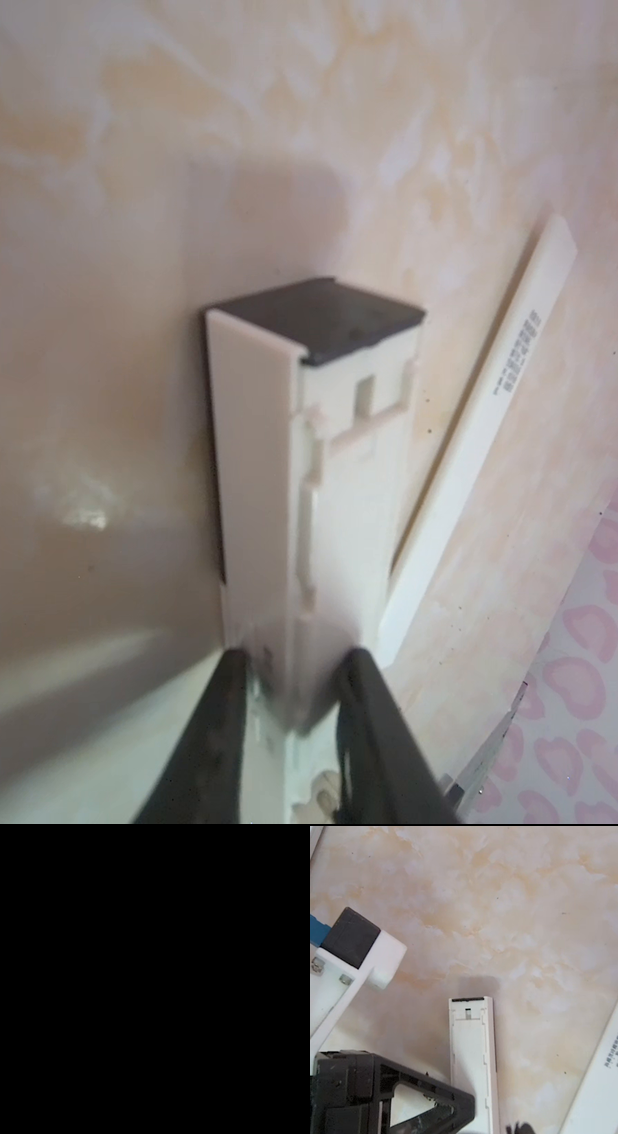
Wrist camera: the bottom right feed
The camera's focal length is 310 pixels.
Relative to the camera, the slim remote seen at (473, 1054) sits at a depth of 21.8 centimeters.
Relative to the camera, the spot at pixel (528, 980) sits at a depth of 23.3 centimeters.
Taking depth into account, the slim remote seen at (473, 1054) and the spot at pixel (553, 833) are 16.9 centimeters apart.
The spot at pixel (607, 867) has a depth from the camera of 22.4 centimeters.
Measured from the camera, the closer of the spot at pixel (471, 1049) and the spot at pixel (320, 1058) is the spot at pixel (320, 1058).
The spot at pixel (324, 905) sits 30.7 centimeters from the camera.
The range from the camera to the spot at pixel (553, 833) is 23.9 centimeters.
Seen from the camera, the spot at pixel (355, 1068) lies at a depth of 15.5 centimeters.
